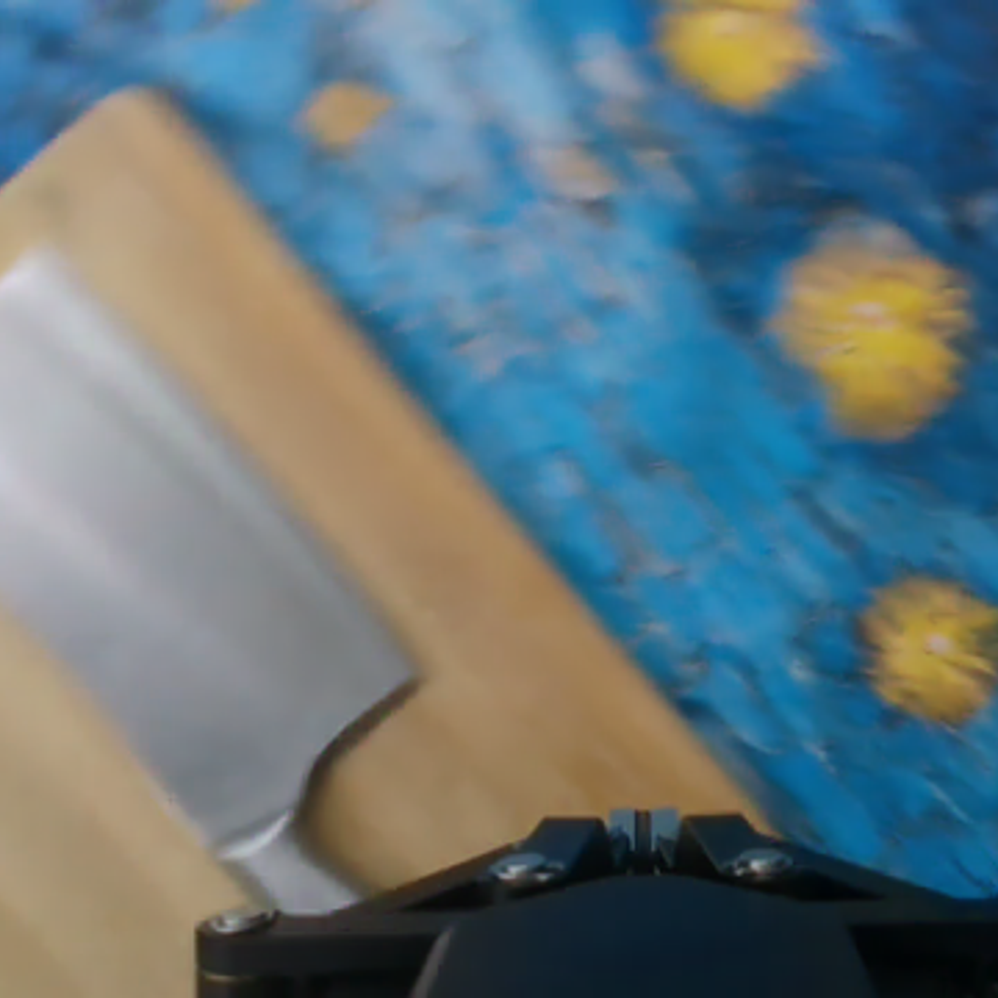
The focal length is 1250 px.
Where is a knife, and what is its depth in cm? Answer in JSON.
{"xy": [134, 600], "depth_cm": 38.8}
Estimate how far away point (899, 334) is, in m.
0.402
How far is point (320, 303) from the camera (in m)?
0.384
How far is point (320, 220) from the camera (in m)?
0.395
